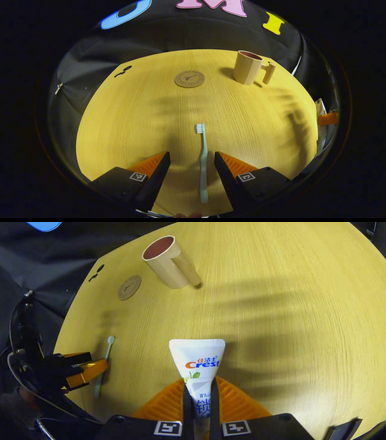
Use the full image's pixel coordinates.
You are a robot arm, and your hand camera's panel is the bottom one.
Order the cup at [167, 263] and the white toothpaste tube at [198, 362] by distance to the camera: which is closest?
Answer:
The white toothpaste tube.
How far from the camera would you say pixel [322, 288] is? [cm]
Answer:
19.5 cm.
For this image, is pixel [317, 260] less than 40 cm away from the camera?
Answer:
Yes.
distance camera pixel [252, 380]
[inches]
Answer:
8.0 in.
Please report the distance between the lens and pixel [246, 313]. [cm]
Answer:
24.8 cm.
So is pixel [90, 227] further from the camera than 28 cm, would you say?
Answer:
Yes.
